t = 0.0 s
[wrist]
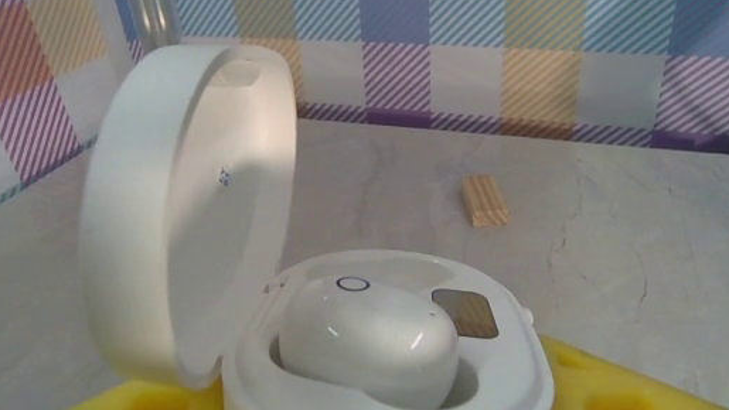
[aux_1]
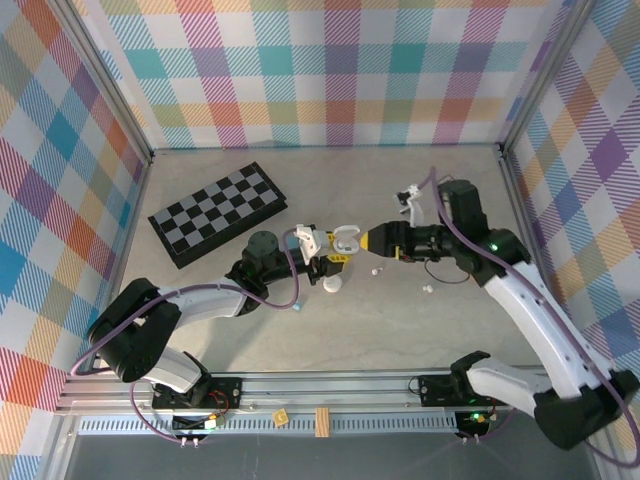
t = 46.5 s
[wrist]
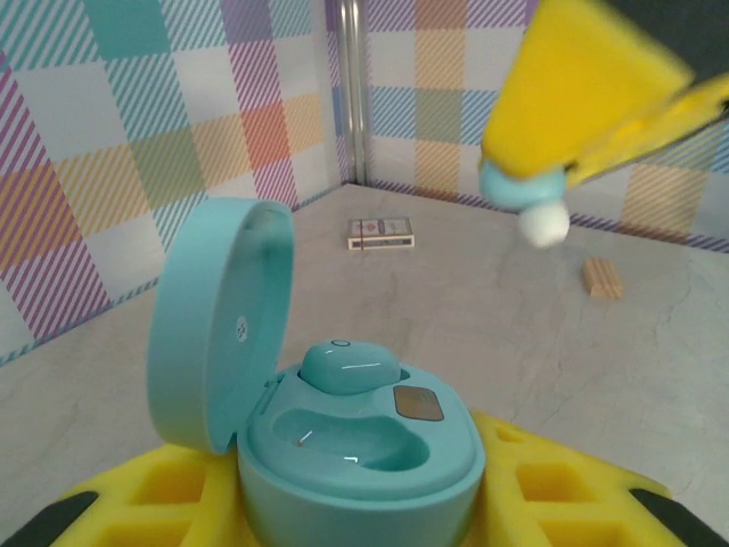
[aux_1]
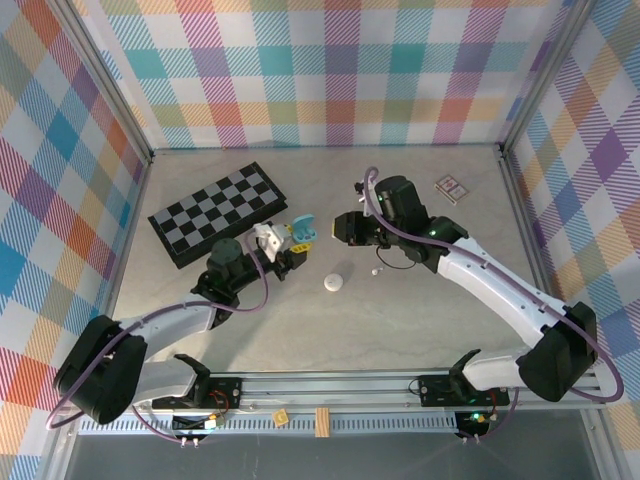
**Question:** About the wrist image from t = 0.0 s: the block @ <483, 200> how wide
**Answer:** 0.035 metres

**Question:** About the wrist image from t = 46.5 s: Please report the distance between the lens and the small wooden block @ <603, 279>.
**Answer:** 0.484 metres

